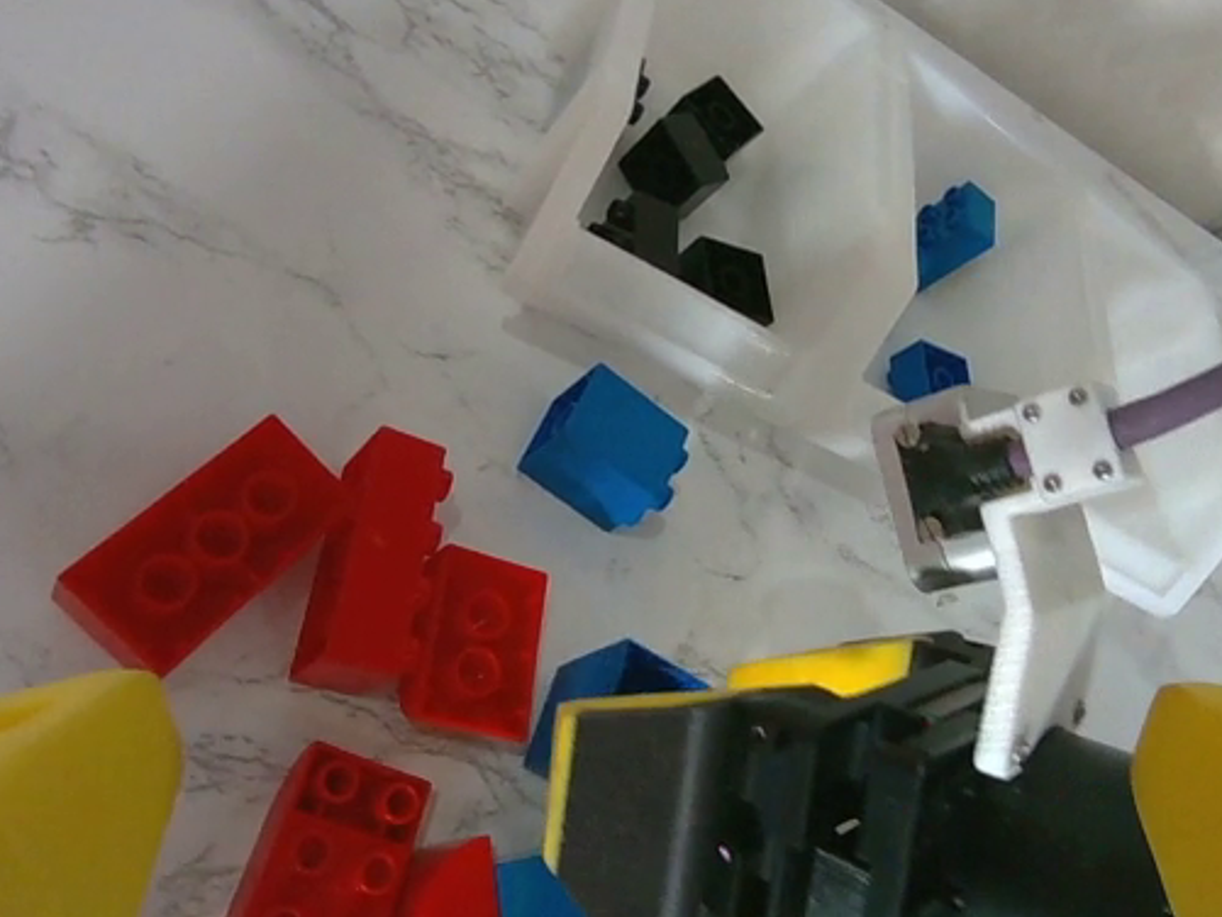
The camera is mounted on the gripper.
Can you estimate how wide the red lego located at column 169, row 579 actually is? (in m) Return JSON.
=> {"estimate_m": 0.031}
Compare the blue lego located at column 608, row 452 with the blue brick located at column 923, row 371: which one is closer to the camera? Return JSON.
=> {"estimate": "blue lego"}
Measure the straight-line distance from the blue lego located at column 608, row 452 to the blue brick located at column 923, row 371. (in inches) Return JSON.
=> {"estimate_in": 7.2}
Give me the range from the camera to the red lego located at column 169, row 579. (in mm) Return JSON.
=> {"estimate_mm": 221}
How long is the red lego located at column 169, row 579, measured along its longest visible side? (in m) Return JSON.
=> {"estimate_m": 0.064}
